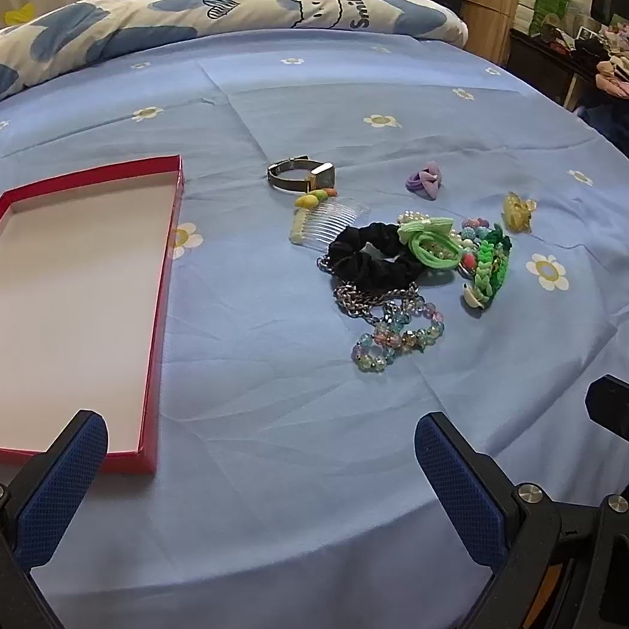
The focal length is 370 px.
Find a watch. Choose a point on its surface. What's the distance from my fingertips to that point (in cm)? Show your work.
Where the fingertips would meet: pixel (260, 405), depth ≈ 13.1 cm
Watch: pixel (300, 177), depth ≈ 34.8 cm
Forward = object depth - fingertip depth = 34.8 - 13.1 = 21.7 cm
Right of the fingertips ≈ 3.9 cm
Down from the fingertips ≈ -16.6 cm
Distance = sqrt(forward^2 + right^2 + down^2) = sqrt(21.7^2 + 3.9^2 + (-16.6)^2) = 27.6 cm
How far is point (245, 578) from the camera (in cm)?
13.6
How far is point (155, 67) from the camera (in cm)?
62.1
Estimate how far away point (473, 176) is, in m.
0.35
